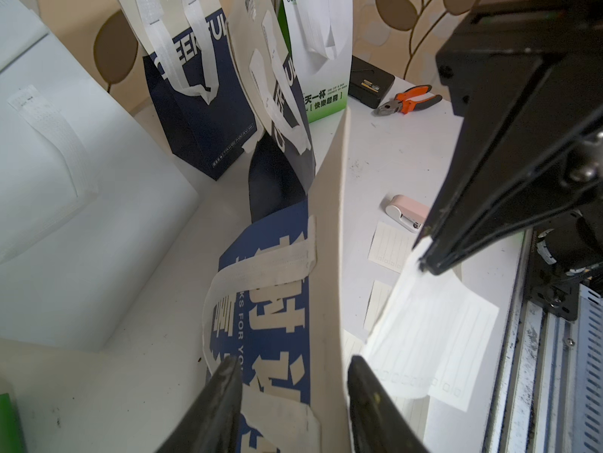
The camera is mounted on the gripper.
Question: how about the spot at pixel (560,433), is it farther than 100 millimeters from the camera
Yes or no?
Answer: yes

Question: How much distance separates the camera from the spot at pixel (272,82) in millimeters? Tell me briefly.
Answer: Around 248 millimeters.

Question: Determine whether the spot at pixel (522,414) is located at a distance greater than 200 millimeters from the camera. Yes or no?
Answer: yes

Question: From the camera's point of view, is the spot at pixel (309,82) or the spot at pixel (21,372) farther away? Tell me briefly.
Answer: Probably the spot at pixel (309,82).

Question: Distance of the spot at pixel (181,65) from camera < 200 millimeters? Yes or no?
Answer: no

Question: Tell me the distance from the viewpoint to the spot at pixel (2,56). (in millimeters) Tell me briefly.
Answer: 198 millimeters, roughly.

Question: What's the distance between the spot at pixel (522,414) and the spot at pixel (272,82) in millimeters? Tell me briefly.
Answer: It's about 469 millimeters.

